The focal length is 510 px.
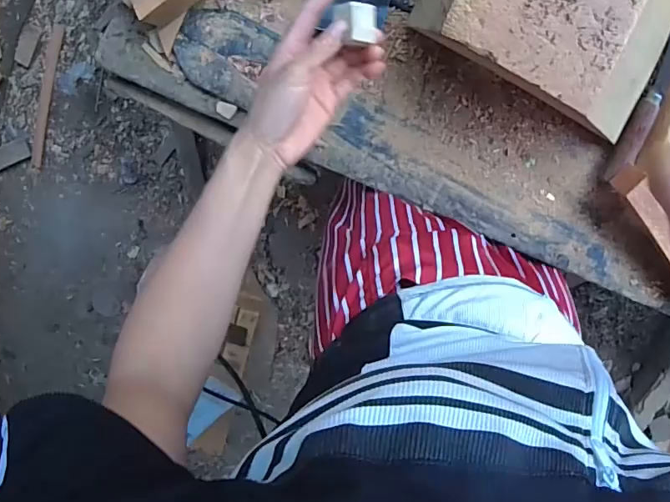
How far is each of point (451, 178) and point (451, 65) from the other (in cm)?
14.3

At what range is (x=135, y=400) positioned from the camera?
27.4 centimetres

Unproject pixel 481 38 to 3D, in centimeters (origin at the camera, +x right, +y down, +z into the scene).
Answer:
(12.7, -18.9, 41.4)

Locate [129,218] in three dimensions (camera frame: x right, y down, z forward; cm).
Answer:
(-57.6, -8.0, 134.9)

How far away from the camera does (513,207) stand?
64.5 cm

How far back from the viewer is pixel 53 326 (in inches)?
60.80

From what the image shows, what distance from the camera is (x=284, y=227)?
4.374 ft

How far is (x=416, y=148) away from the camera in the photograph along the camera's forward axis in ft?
2.035

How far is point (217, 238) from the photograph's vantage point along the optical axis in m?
0.373

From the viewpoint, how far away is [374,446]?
176 mm

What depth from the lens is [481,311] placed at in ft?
1.269

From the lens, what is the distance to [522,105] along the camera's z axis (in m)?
0.592

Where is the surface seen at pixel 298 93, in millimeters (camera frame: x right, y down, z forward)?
(-30, -120, 382)
